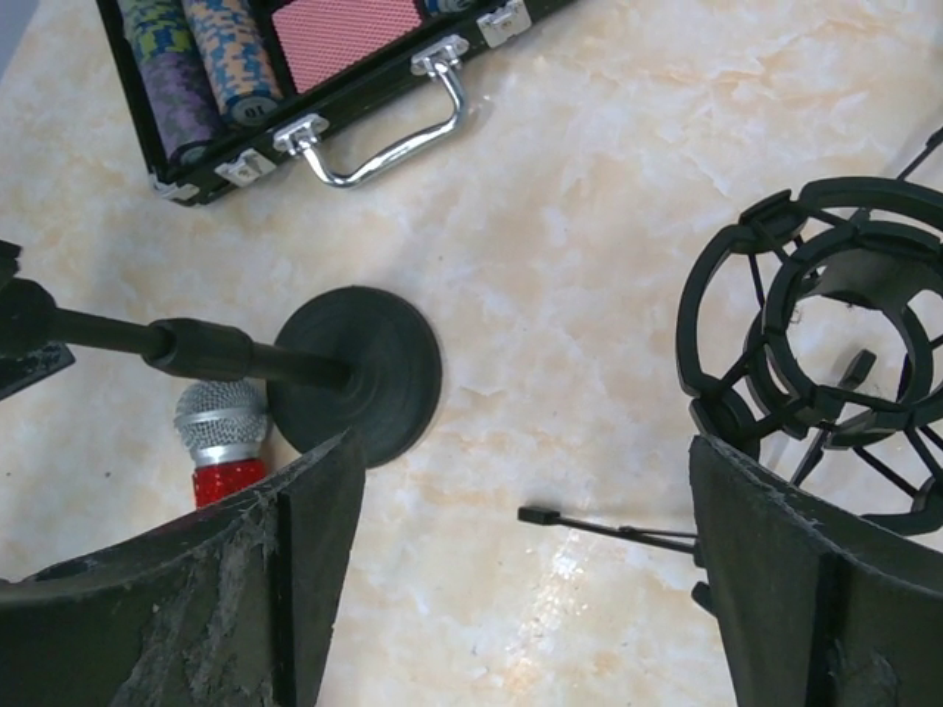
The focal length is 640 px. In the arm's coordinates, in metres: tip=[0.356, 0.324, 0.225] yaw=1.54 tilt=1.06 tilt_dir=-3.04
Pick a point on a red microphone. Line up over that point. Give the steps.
Red microphone: at (223, 419)
Going straight down, the gripper lands at: (616, 462)
Offset right in the image ~ -0.214 m
Offset up in the image ~ 0.022 m
Image right, in the arm's axes = (cos(yaw), sin(yaw)) = (cos(1.54), sin(1.54)) = (0.031, 1.000)
Image up, in the arm's axes = (-sin(yaw), cos(yaw)) = (-1.000, 0.031)
Move = offset right * image right + offset up * image up = -0.214 * (0.031, 1.000) + 0.022 * (-1.000, 0.031) = (-0.029, -0.213) m
Target = tip + move = (0.356, 0.324) + (-0.029, -0.213) = (0.327, 0.111) m
Distance to move = sqrt((-0.029)**2 + (-0.213)**2) = 0.215 m
Lined up before the move (within 0.02 m)? 0.215 >= 0.02, so no
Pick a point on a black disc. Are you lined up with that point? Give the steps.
Black disc: at (357, 324)
Going straight down, the gripper lands at: (616, 462)
Offset right in the image ~ -0.148 m
Offset up in the image ~ 0.078 m
Image right, in the arm's axes = (cos(yaw), sin(yaw)) = (cos(1.54), sin(1.54)) = (0.031, 1.000)
Image up, in the arm's axes = (-sin(yaw), cos(yaw)) = (-1.000, 0.031)
Move = offset right * image right + offset up * image up = -0.148 * (0.031, 1.000) + 0.078 * (-1.000, 0.031) = (-0.083, -0.146) m
Target = tip + move = (0.356, 0.324) + (-0.083, -0.146) = (0.273, 0.178) m
Distance to move = sqrt((-0.083)**2 + (-0.146)**2) = 0.168 m
Lined up (within 0.02 m)? 0.168 >= 0.02, so no
